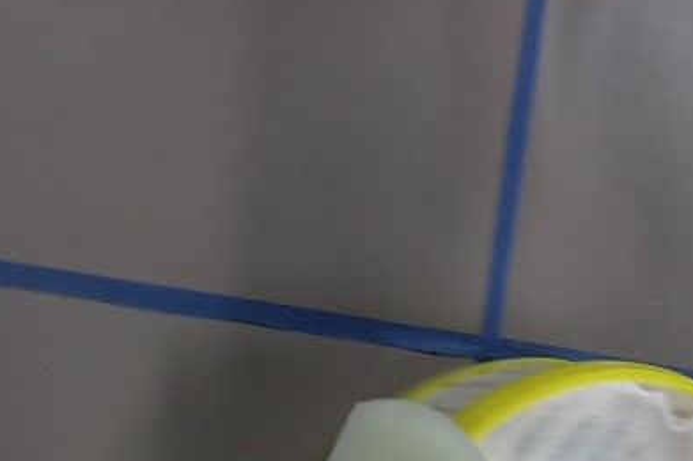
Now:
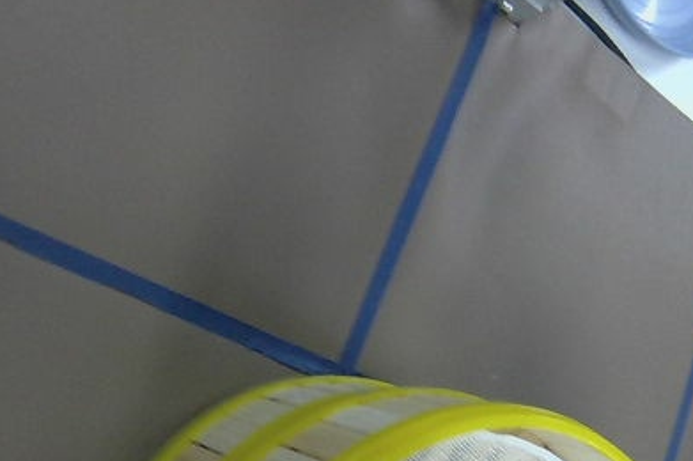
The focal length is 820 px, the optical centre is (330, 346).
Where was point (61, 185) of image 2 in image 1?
[141, 224]
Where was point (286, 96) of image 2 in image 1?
[352, 56]
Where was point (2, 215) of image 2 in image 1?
[89, 273]
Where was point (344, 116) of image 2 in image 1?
[420, 59]
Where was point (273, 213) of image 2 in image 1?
[372, 190]
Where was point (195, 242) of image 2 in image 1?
[297, 245]
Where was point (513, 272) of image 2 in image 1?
[648, 180]
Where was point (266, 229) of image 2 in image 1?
[368, 210]
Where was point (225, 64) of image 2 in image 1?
[279, 40]
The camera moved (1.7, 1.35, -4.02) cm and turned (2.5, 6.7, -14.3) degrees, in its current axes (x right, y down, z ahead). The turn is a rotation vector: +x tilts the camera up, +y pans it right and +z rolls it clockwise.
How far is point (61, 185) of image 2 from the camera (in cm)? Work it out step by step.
In image 1: (141, 224)
Lens distortion: small
With the camera's turn undone = (141, 224) rotated by (-2.5, -6.7, 14.3) degrees = (72, 201)
Shift in y = 201 − 185 = 16 px
Pixels from centre = 201 − 346 = -145 px
Depth = (focal length × move down − pixels from centre × move ahead) ÷ shift = (820 × 1.35 − (-145) × (-4.02)) ÷ 16 = (1107 − 582.9) ÷ 16 = 524.1 ÷ 16 = 32.8 cm
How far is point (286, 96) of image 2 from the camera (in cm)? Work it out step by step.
In image 1: (352, 56)
Lens distortion: small
With the camera's turn undone = (352, 56) rotated by (-2.5, -6.7, 14.3) degrees = (323, 98)
Shift in x = 323 − 286 = 37 px
Pixels from centre = 323 − 330 = -7 px
Depth = (focal length × move right − pixels from centre × move ahead) ÷ shift = (820 × 1.7 − (-7) × (-4.02)) ÷ 37 = (1394 − 28.14) ÷ 37 = 1365.86 ÷ 37 = 36.9 cm
